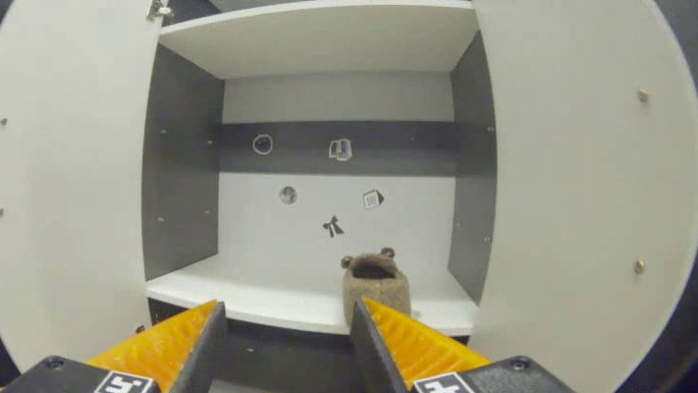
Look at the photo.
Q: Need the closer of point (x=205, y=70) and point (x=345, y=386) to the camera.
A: point (x=345, y=386)
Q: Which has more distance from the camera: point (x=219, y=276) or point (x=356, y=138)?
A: point (x=356, y=138)
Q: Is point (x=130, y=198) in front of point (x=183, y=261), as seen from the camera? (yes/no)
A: Yes
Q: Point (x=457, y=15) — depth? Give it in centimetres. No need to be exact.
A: 35
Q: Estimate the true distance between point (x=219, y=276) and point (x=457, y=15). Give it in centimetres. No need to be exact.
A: 60
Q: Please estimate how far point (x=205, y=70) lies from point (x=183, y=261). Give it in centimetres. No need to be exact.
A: 44
